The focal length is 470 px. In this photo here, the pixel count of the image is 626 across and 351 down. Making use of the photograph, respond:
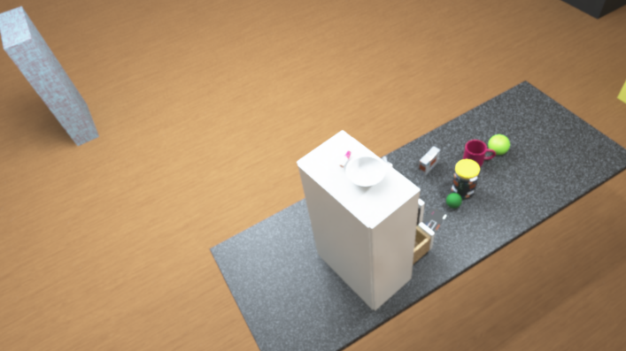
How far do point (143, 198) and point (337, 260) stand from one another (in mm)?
1700

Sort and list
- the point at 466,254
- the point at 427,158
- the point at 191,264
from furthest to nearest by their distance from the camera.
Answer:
the point at 191,264
the point at 427,158
the point at 466,254

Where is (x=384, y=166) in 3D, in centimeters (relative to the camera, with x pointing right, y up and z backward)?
(17.2, 2.1, -110.8)

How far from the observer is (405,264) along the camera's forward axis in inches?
52.00

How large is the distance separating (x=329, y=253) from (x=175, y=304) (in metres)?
1.183

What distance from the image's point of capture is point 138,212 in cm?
265.0

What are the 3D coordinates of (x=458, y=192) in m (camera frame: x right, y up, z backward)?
(0.493, -0.058, -1.571)

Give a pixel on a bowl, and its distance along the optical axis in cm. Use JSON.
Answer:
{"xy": [366, 170], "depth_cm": 113.1}

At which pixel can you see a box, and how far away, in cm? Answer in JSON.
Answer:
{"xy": [428, 161], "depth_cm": 163.0}

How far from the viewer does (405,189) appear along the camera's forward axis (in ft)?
3.561

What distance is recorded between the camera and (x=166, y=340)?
2.155 m

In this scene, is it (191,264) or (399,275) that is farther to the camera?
(191,264)

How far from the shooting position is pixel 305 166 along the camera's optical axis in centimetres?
116.6

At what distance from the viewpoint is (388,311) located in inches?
54.26

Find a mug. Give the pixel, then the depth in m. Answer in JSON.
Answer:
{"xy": [478, 149], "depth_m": 1.682}

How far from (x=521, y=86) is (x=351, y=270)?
1141 millimetres

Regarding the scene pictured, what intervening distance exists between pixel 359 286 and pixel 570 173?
86.7cm

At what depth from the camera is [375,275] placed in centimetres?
121.6

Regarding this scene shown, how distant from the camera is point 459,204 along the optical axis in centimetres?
154.7

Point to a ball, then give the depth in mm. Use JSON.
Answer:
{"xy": [453, 201], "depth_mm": 1540}
